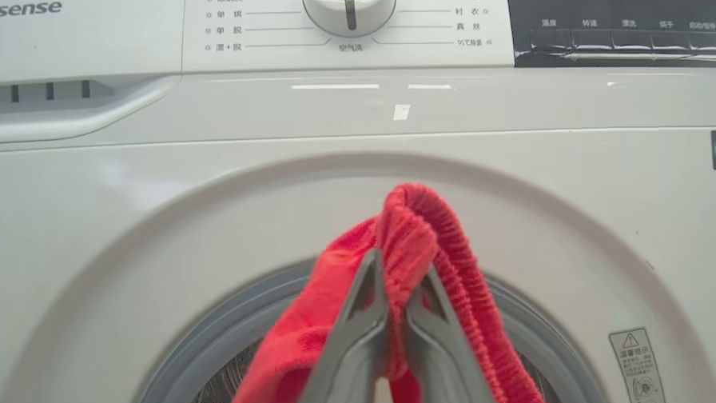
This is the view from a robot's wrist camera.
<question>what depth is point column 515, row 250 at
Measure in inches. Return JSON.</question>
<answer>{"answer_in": 9.1}</answer>
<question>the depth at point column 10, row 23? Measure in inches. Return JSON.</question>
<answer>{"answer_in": 9.6}</answer>
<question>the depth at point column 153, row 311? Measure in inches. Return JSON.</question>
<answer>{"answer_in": 9.7}</answer>
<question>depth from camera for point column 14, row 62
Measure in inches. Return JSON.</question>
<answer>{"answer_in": 9.4}</answer>
